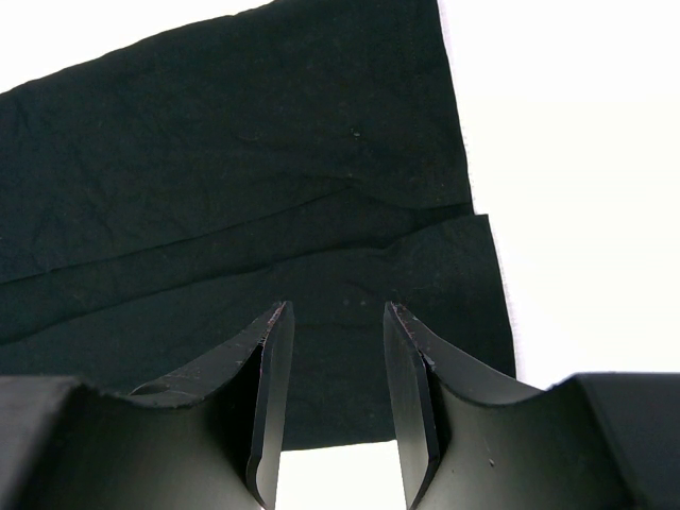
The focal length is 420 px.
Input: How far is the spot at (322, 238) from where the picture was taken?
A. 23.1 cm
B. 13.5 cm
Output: A.
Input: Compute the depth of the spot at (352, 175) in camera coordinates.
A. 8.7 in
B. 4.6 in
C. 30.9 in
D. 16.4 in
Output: A.
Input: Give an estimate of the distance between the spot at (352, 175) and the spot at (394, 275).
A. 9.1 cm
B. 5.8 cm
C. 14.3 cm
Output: B.
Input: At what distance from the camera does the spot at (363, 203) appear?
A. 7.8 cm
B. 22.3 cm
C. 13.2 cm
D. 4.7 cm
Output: B.
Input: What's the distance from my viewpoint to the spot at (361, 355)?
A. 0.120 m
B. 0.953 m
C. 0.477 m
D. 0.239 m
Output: D.
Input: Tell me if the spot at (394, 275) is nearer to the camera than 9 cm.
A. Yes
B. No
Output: B.
